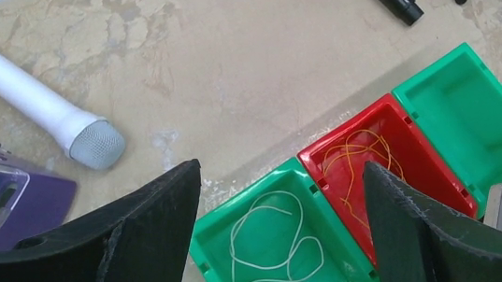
Should a person facing the camera turn left to look at the adjoining green bin at (476, 125)?
(A) no
(B) yes
(B)
If you cut the photo in half but wanted to keep the part of the adjoining green bin at (476, 125), which half would you keep, right or left?
(A) left
(B) right
(B)
